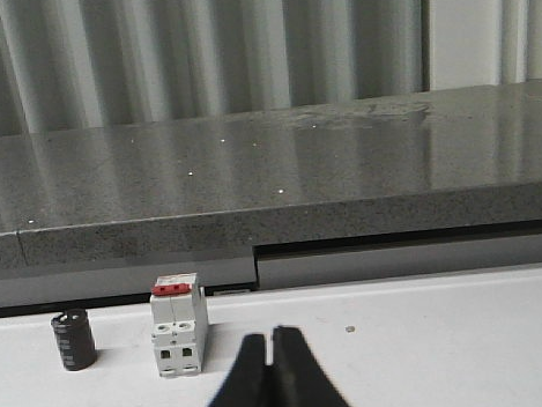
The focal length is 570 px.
Question: Check whether point (298, 21) lies at a greater depth than point (7, 392). (Y/N)
Answer: Y.

Question: 0.7 m: is point (98, 364) farther than that from the camera? (Y/N)
Answer: N.

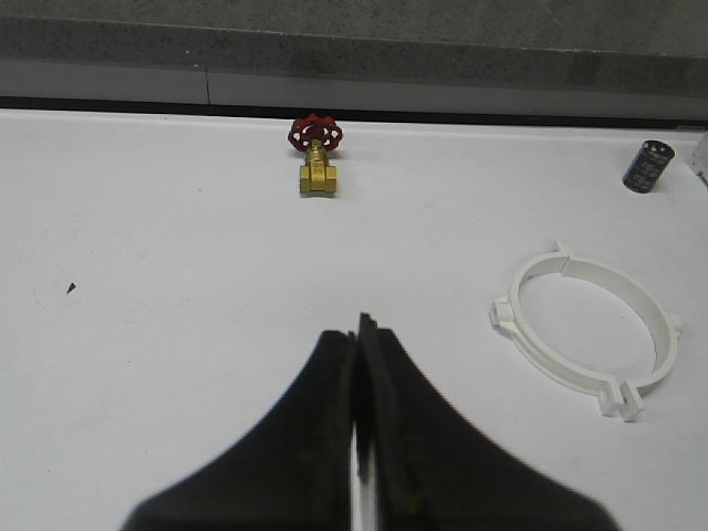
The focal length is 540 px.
Question: Check whether point (604, 414) lies at a greater depth than point (337, 229). (Y/N)
Answer: N.

Question: 0.4 m: is point (631, 250) farther than that from the camera? (Y/N)
Answer: Y.

